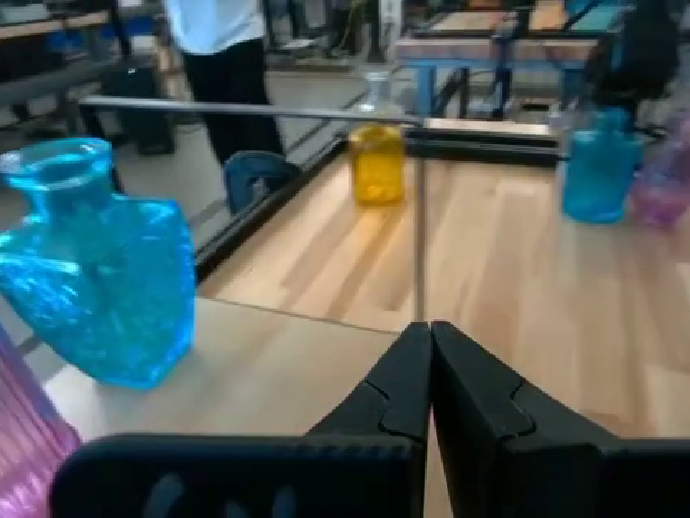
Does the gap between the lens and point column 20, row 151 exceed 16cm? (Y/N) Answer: Y.
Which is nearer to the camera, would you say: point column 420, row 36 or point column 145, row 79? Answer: point column 420, row 36
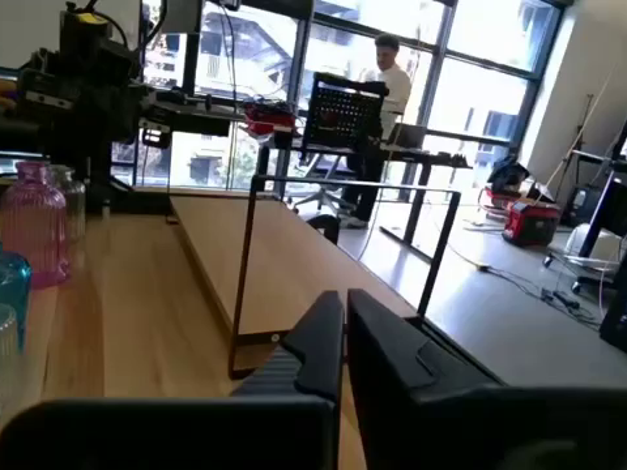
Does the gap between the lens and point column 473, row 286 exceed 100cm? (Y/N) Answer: Y.
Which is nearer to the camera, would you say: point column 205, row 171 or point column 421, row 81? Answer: point column 205, row 171
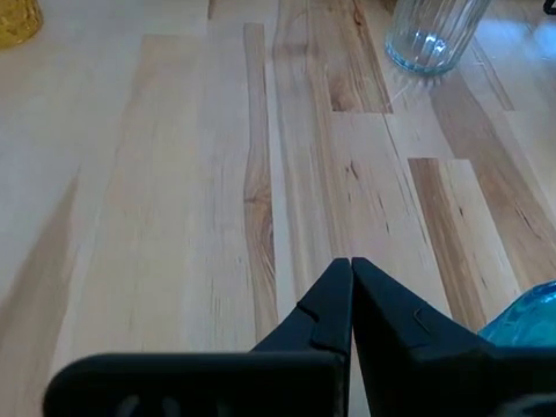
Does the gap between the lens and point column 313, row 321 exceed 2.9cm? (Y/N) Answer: Y.
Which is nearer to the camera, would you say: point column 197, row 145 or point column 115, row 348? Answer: point column 115, row 348
